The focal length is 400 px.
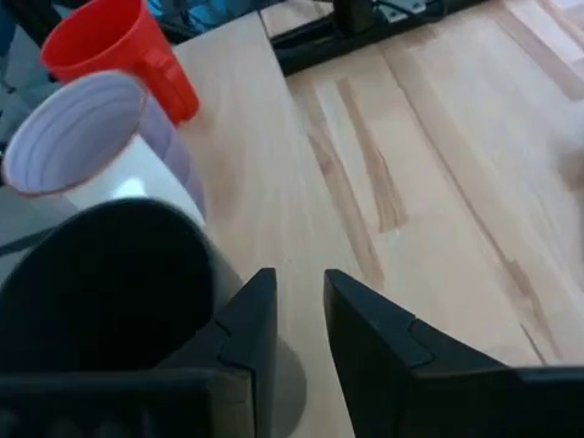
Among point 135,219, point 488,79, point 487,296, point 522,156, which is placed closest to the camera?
point 135,219

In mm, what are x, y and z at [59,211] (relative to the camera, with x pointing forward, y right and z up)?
(184, -112, 4)

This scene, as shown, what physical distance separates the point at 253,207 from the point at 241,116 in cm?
9.3

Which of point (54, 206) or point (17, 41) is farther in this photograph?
point (17, 41)

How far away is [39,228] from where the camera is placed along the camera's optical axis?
177.9 centimetres

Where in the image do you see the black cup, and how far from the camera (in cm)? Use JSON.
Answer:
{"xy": [93, 305], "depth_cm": 13.9}

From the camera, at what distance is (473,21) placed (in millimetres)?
520

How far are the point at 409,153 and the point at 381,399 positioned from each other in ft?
1.308

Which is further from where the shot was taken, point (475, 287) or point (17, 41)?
point (17, 41)

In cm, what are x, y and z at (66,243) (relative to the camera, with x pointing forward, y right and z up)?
(12.4, -7.3, -0.8)

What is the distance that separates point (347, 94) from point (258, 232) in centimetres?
31.9

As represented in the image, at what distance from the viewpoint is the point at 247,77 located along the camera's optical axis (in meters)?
0.348

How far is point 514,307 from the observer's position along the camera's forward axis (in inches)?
13.18

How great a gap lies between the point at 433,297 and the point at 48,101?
0.328m

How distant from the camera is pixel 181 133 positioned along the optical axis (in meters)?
0.331

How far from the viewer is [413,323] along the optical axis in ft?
0.251

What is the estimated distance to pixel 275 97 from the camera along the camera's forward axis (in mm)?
324

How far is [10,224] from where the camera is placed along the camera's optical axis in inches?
72.75
